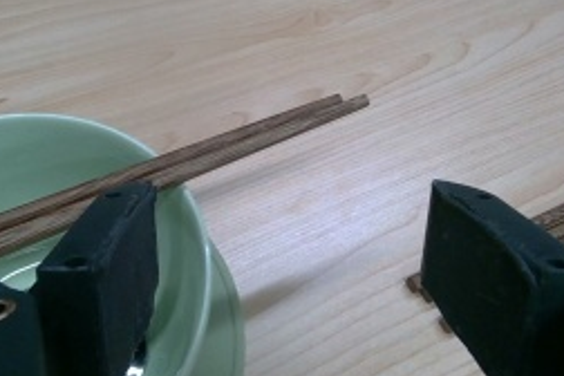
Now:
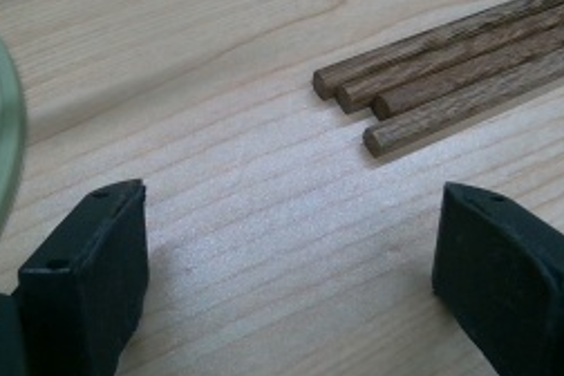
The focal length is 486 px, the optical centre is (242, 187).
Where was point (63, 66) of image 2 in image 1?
[252, 261]
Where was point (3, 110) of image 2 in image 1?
[229, 298]
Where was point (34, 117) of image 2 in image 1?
[242, 299]
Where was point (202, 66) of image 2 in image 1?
[337, 264]
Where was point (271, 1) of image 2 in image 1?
[372, 214]
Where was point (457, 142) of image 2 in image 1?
hidden
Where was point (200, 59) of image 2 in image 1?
[335, 259]
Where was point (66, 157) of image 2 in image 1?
[268, 329]
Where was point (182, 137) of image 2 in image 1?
[334, 317]
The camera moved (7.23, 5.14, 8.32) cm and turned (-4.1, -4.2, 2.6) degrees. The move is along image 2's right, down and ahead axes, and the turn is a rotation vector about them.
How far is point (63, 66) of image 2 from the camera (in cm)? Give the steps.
Same point in image 1: (252, 261)
Lens distortion: small
With the camera's turn undone = (252, 261) rotated by (4.1, 4.2, -2.6) degrees = (290, 225)
Parallax in x = 290 − 63 = 227 px
Pixels from centre = 290 − 242 = 48 px
Depth = (focal length × move right − pixels from centre × move ahead) ÷ parallax = (486 × 7.23 − 48 × 8.32) ÷ 227 = (3513.78 − 399.36) ÷ 227 = 3114.42 ÷ 227 = 13.7 cm
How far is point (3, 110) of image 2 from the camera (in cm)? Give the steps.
Same point in image 1: (229, 298)
Lens distortion: small
With the camera's turn undone = (229, 298) rotated by (4.1, 4.2, -2.6) degrees = (269, 262)
Parallax in x = 269 − 3 = 266 px
Pixels from centre = 269 − 242 = 27 px
Depth = (focal length × move right − pixels from centre × move ahead) ÷ parallax = (486 × 7.23 − 27 × 8.32) ÷ 266 = (3513.78 − 224.64) ÷ 266 = 3289.14 ÷ 266 = 12.4 cm
